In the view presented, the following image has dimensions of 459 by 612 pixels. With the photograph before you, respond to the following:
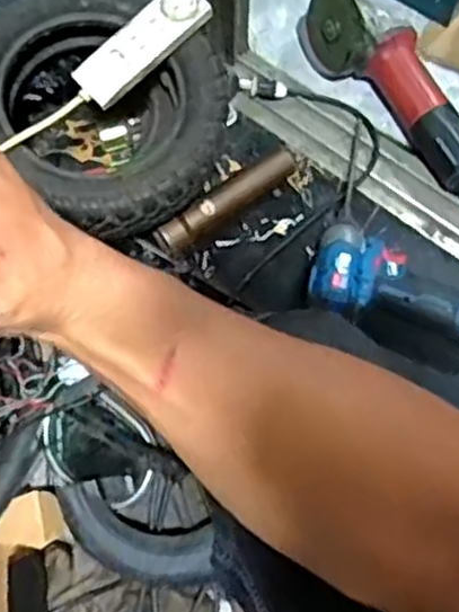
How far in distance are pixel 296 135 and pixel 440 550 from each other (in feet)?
2.068

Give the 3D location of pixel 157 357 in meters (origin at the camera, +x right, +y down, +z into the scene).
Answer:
(-0.031, 0.021, 0.362)

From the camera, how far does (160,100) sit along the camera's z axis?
0.852m

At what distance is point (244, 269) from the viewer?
0.877 meters

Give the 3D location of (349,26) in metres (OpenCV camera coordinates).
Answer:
(0.139, -0.324, 0.893)

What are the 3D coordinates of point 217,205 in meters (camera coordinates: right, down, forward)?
(-0.012, -0.115, 0.900)

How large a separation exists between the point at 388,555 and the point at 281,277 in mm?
526

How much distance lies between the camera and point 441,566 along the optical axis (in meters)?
0.374

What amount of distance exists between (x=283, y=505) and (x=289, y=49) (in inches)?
28.30

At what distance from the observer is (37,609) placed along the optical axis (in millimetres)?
809

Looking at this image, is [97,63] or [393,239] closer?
[97,63]

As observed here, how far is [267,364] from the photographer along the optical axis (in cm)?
37.5

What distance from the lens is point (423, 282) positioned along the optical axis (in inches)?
33.22

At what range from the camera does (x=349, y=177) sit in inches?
35.85

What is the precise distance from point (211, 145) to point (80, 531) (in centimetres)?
38.1

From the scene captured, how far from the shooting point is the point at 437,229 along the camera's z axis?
885 millimetres

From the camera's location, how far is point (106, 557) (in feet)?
2.583

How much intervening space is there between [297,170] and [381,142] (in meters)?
0.106
